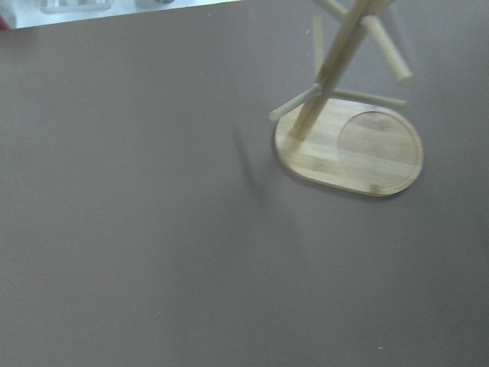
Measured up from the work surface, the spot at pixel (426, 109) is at 0.0 cm.
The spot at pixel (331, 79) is 15.8 cm above the work surface.
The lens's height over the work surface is 47.2 cm.
